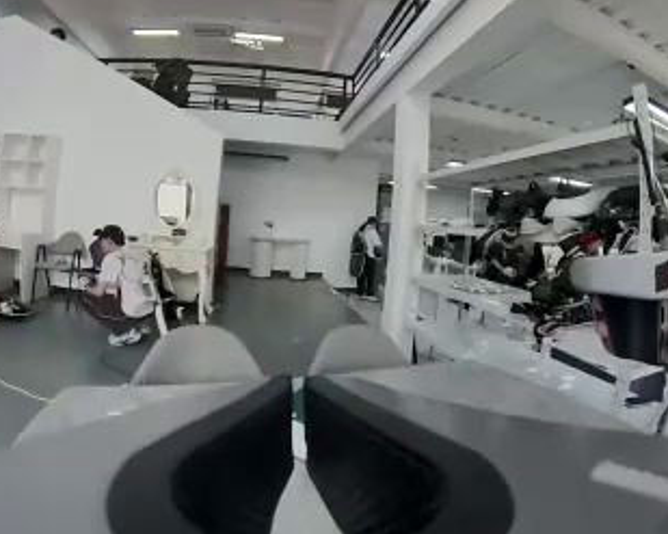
I need the actual distance from the point at (243, 301) to the point at (59, 27), not the on-screen one. I need it in metres. -> 6.38
What's nearer the camera in this picture, the point at (243, 301) or the point at (541, 81)? -> point at (541, 81)
Camera-to-point at (119, 331) range? I need it in metres. -> 2.50
Not the pixel distance, the real one: how far is the point at (119, 331) from the point at (541, 81)? I need it in metres. -> 4.68
How far would I have to move to get from the point at (500, 91) to the point at (498, 314) in a straight line? I need it in metres. -> 2.76
What's the distance to the point at (59, 27) from the camera position? I need it in metres. -> 3.88
